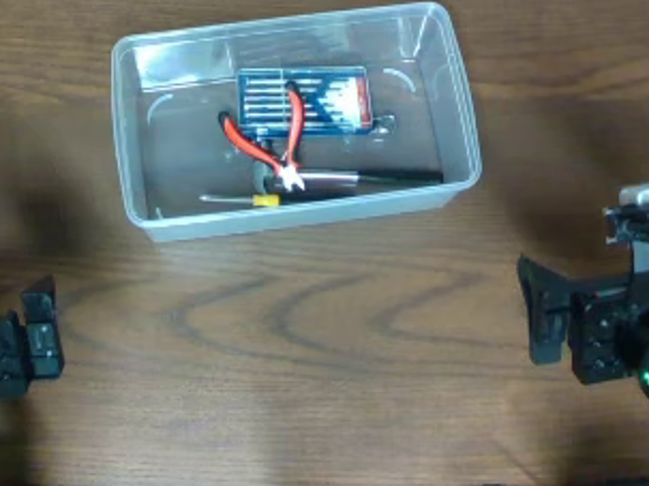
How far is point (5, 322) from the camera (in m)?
0.656
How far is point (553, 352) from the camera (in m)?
0.660
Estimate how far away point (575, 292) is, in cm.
62.7
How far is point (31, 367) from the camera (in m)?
0.695
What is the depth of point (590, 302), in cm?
61.3
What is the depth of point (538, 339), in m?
0.645
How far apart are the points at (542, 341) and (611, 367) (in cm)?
4.5
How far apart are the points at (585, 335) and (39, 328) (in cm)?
36.4
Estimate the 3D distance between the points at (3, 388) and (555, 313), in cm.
37.7
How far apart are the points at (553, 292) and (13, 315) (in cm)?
35.7
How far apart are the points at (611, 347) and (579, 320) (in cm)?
3.2
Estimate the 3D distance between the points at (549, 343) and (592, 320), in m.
0.040
